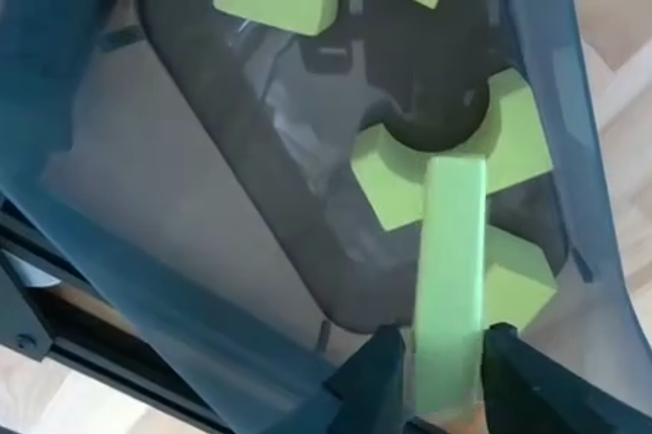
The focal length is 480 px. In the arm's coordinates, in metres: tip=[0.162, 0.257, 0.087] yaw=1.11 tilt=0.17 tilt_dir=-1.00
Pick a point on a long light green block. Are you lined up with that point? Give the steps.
Long light green block: at (446, 280)
Going straight down, the gripper lands at: (439, 351)
Offset right in the picture ~ 0.001 m
Offset up in the picture ~ 0.019 m
Picture right, in the arm's axes = (cos(yaw), sin(yaw)) = (cos(1.11), sin(1.11)) = (0.445, 0.896)
Picture up, in the arm's axes = (-sin(yaw), cos(yaw)) = (-0.896, 0.445)
Move = offset right * picture right + offset up * picture up = 0.001 * (0.445, 0.896) + 0.019 * (-0.896, 0.445) = (-0.017, 0.009) m
Goal = tip + move = (0.162, 0.257) + (-0.017, 0.009) = (0.145, 0.266) m
Length of the move = sqrt((-0.017)**2 + 0.009**2) = 0.019 m
Lined up (within 0.02 m)? 0.019 < 0.02, so yes
